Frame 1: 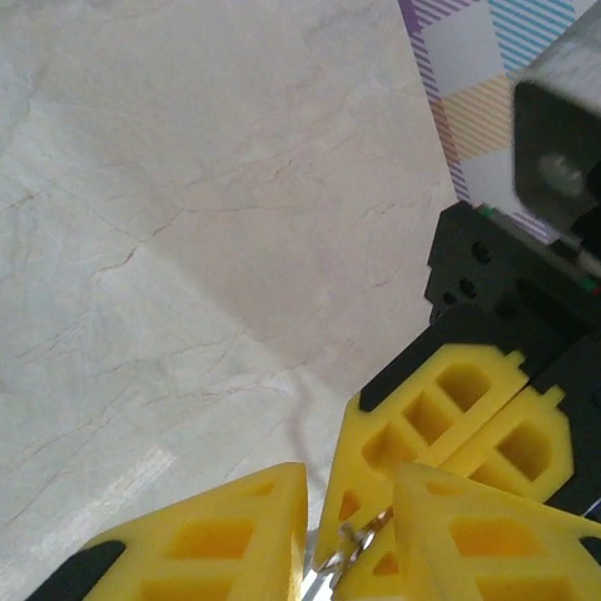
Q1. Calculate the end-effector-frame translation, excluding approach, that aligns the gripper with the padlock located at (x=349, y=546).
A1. Left by 0.0 cm / down by 2.0 cm

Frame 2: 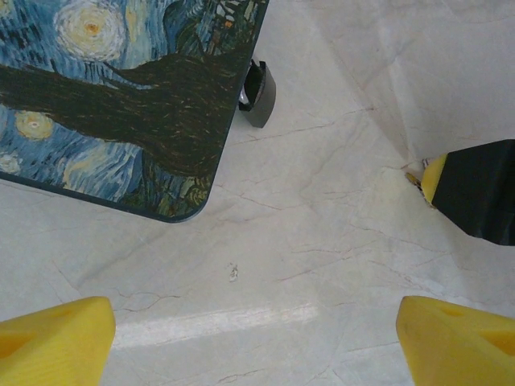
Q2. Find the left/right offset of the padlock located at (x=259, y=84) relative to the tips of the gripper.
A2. Right by 0.3 cm

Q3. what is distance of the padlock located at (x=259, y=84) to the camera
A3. 18.2 cm

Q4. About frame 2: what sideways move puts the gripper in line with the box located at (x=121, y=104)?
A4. Left by 5.0 cm

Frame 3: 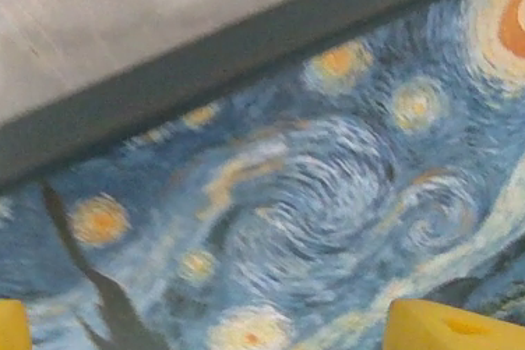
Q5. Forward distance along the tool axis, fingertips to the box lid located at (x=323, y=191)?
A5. 5.1 cm

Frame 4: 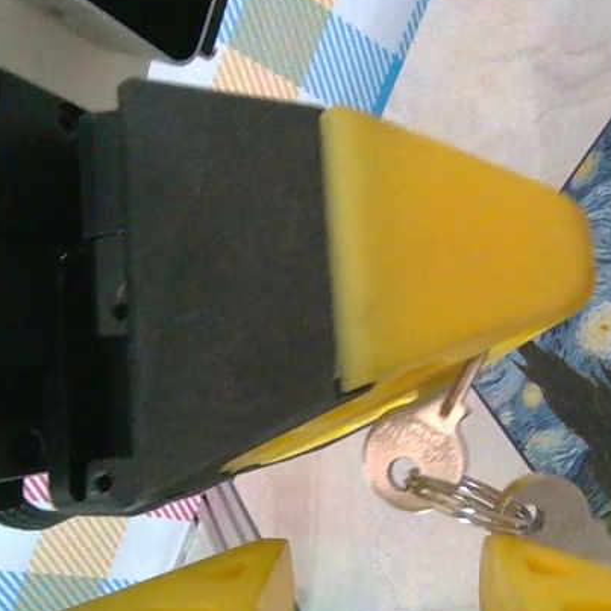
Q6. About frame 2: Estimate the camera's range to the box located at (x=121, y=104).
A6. 11.8 cm

